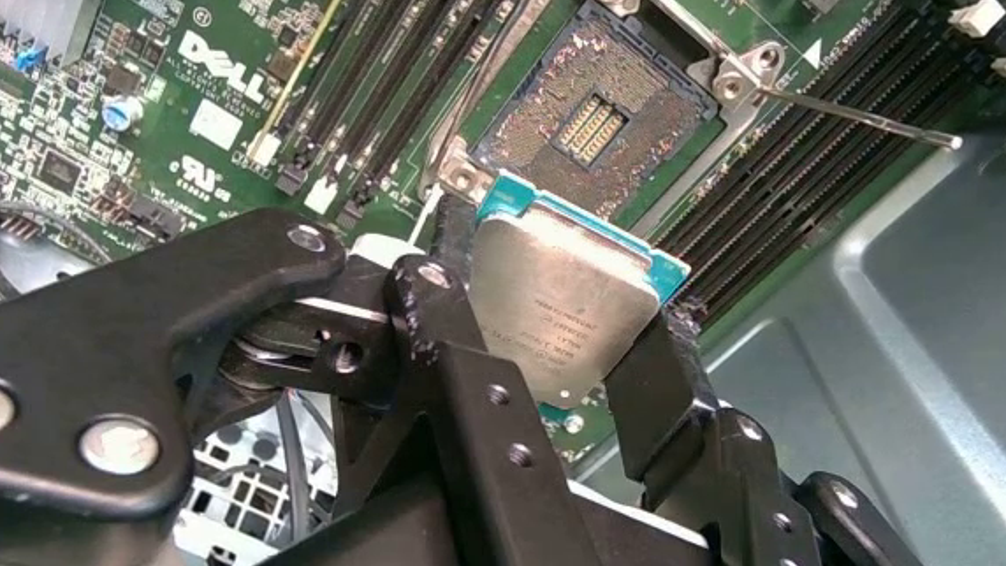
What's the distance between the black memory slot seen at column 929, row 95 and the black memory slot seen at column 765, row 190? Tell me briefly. Straight line: 5.3 centimeters.
